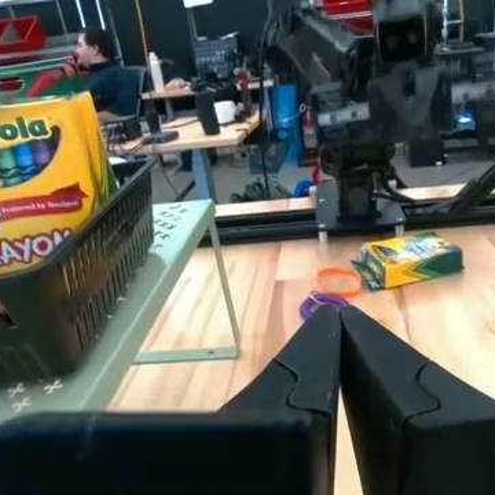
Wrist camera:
What's the biggest dimension of the yellow-and-green crayon box @ (413, 259)?
(A) 2 cm
(B) 4 cm
(C) 12 cm
(D) 7 cm
(C)
